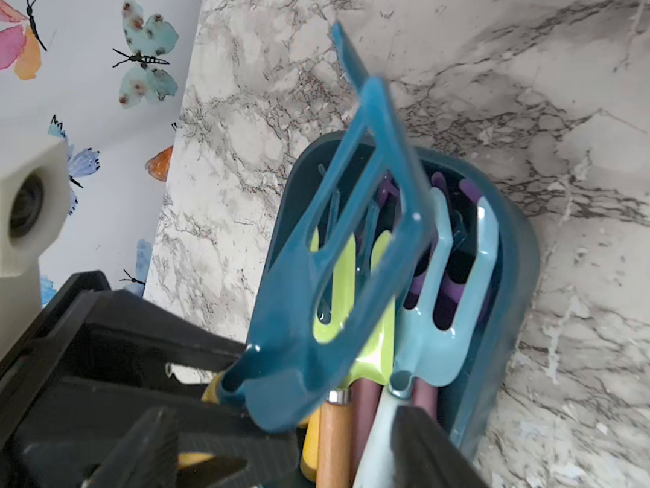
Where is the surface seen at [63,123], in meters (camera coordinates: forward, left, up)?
(0.544, 0.390, 0.167)

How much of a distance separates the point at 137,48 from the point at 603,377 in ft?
2.124

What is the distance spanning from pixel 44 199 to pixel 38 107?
567 mm

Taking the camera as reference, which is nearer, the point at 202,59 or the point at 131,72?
the point at 202,59

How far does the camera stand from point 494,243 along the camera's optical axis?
0.220 m

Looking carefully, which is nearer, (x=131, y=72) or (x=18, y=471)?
(x=18, y=471)

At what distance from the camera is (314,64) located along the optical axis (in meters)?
0.370

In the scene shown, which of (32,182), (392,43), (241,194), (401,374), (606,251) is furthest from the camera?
(241,194)

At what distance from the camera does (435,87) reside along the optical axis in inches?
11.24

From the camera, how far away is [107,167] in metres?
0.605

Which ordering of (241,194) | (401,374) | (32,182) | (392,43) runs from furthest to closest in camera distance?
(241,194), (392,43), (401,374), (32,182)

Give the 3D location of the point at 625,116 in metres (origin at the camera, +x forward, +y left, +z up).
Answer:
(0.216, -0.146, 0.060)

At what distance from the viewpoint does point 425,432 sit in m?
0.092

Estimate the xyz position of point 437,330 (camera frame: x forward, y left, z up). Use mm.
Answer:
(244, -61, -44)

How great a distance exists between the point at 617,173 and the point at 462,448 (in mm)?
145

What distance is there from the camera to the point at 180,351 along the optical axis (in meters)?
0.137

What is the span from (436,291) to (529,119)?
0.107 m

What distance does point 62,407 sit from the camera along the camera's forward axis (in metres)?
0.112

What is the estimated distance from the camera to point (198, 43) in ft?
1.764

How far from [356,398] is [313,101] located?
0.237m

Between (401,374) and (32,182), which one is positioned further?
(401,374)

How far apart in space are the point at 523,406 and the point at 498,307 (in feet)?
0.290

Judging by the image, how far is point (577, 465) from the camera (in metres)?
0.232
